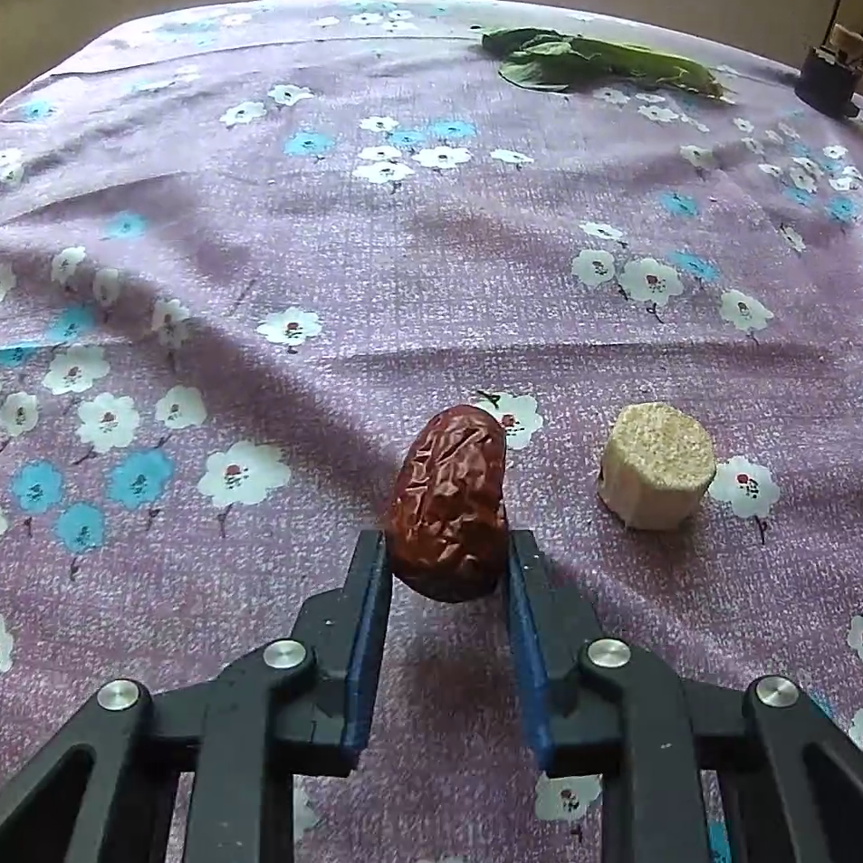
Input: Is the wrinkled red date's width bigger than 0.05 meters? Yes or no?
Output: No
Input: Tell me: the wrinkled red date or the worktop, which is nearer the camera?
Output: Of the wrinkled red date and the worktop, the shallower in depth is the wrinkled red date.
